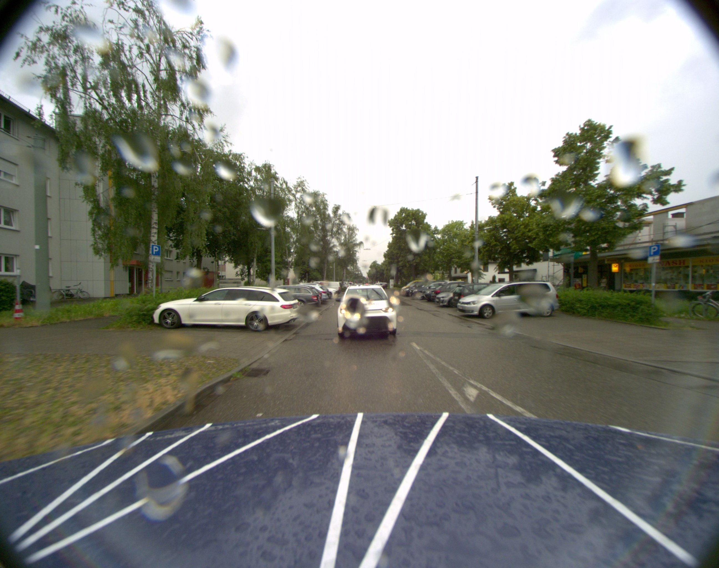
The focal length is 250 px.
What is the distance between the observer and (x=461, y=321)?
1148 cm

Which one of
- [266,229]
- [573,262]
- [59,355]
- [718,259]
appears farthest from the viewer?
[266,229]

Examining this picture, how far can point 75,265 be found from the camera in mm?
17624

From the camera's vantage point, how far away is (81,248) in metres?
17.7

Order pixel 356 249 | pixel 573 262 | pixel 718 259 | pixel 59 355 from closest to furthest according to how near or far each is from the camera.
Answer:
pixel 59 355 < pixel 718 259 < pixel 573 262 < pixel 356 249

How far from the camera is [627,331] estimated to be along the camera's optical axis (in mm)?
8611

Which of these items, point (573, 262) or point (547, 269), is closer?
point (573, 262)

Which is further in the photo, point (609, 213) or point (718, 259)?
point (718, 259)

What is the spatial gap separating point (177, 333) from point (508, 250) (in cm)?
2767

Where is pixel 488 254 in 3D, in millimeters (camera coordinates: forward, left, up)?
(23889, -12087, 3029)

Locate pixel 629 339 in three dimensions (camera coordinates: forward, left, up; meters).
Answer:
(7.21, -7.68, -1.51)

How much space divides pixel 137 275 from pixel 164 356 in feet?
75.0

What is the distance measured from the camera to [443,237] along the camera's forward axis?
43141 millimetres

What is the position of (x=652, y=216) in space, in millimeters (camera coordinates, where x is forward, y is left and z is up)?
(17749, -20456, 4964)

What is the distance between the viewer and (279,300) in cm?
865

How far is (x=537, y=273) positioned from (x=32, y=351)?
43430 millimetres

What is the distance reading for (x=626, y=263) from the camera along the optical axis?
19.9 metres

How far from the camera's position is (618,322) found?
32.1ft

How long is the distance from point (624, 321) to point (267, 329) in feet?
44.4

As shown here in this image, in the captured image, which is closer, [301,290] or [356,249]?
[301,290]

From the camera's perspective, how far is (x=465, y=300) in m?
12.1

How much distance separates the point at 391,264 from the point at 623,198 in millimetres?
47244

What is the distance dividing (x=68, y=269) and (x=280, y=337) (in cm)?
2018
